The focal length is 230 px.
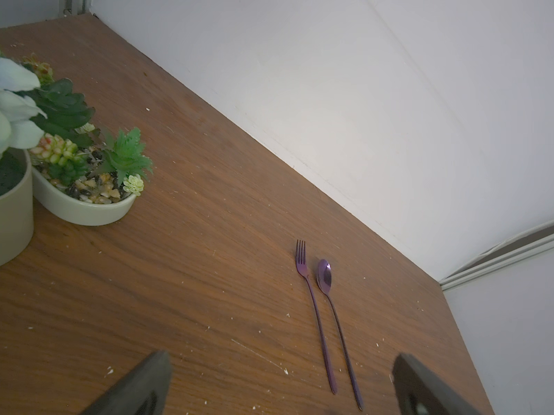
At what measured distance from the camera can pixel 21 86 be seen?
0.140 m

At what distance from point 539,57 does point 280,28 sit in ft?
1.642

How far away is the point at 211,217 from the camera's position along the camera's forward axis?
0.370 m

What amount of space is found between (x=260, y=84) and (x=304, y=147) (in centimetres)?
16.8

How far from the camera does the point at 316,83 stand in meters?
0.515

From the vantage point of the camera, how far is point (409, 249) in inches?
30.39

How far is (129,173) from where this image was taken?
9.57 inches

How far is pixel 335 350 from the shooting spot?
0.367m

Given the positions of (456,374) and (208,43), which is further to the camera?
(456,374)

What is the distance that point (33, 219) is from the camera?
20.7cm

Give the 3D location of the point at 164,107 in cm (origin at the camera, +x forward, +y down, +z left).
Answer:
(46.3, -18.0, 21.7)

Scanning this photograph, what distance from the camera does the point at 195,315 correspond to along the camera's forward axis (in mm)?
265

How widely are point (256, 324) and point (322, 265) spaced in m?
0.182

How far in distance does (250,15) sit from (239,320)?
508mm

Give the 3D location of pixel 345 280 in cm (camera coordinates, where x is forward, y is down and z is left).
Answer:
(50.1, 15.2, -15.1)

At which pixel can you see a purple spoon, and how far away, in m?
[324, 275], 0.434 m

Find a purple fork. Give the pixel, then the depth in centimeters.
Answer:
(300,264), 43.0 centimeters

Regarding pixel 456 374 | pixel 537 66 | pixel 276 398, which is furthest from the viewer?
pixel 456 374

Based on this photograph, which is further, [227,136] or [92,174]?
[227,136]
